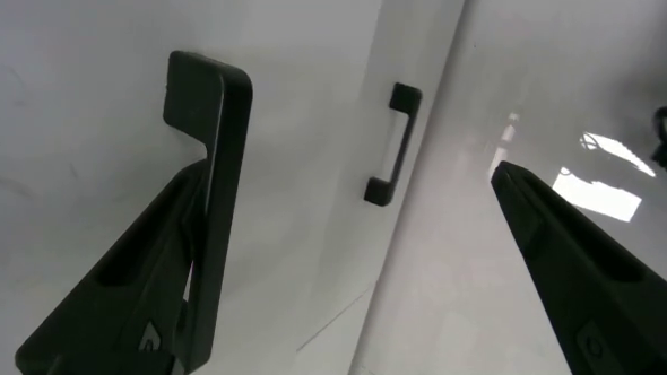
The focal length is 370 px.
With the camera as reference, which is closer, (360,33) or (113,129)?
(113,129)

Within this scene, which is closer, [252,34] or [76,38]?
[76,38]

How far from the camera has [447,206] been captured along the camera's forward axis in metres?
0.491

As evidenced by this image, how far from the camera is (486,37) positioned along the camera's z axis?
43.3 centimetres

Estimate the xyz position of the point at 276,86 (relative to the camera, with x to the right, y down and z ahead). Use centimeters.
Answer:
(-2.7, -4.7, 17.4)

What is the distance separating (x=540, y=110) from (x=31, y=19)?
0.453 meters

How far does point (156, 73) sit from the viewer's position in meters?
0.124

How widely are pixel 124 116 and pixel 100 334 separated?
0.252ft

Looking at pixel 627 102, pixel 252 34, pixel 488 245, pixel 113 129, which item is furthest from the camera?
pixel 488 245

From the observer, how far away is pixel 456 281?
0.505 m

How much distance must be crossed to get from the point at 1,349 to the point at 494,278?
489 mm

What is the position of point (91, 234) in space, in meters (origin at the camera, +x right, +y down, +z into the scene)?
(-0.081, 0.016, 0.122)

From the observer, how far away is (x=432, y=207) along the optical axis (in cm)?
49.9

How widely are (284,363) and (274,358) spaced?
22 millimetres

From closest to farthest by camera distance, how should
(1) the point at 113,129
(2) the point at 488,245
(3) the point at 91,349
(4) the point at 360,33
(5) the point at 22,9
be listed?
1. (3) the point at 91,349
2. (5) the point at 22,9
3. (1) the point at 113,129
4. (4) the point at 360,33
5. (2) the point at 488,245

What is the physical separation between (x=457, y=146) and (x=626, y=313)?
0.414 meters

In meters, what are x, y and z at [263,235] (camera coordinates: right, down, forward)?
(-0.039, 0.027, 0.205)

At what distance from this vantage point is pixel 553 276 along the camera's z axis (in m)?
0.101

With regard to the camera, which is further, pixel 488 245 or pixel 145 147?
pixel 488 245

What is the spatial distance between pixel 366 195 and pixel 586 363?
22.2 cm

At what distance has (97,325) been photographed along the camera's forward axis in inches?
2.66

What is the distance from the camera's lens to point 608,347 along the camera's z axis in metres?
0.080

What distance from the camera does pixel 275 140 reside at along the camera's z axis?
0.610ft
